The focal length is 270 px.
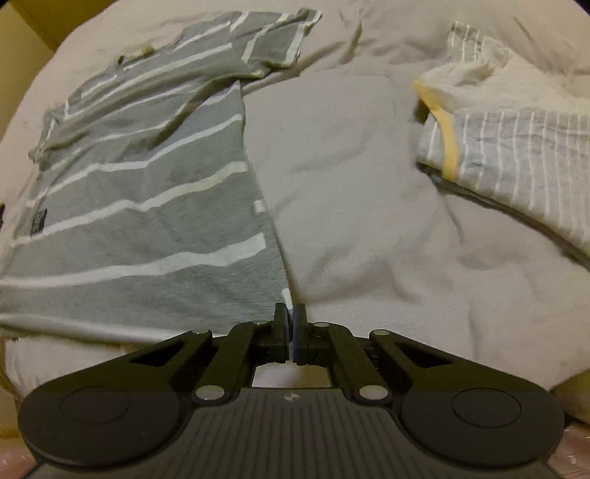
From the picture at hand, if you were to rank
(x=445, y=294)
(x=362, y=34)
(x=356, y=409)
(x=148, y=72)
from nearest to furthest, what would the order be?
(x=356, y=409) < (x=445, y=294) < (x=362, y=34) < (x=148, y=72)

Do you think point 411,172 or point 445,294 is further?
point 411,172

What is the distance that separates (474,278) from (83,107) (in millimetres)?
692

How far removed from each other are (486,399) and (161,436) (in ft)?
0.234

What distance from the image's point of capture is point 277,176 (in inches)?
9.60

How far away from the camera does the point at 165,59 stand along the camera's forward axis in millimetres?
365

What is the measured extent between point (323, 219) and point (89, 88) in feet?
2.039

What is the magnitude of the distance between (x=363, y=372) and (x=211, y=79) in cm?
38.1

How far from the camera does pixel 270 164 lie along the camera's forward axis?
0.820 ft

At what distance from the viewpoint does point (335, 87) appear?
270mm

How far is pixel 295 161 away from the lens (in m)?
0.248

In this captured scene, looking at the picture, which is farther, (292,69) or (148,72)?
(148,72)

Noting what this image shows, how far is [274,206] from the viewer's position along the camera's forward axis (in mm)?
232

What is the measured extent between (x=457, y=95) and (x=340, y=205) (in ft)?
0.533

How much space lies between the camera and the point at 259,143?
0.853 feet

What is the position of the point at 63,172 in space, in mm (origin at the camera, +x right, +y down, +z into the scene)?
(-387, -139, 340)

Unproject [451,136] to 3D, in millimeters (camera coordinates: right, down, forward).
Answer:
(127, -92, 178)

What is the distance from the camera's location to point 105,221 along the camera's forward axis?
0.875ft

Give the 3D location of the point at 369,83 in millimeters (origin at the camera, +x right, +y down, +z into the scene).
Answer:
(89, -193, 262)

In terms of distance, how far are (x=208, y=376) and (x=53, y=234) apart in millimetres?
390

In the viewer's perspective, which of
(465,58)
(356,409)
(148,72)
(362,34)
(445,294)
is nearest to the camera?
(356,409)

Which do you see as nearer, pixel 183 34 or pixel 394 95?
pixel 394 95

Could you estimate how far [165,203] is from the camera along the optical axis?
0.253 m
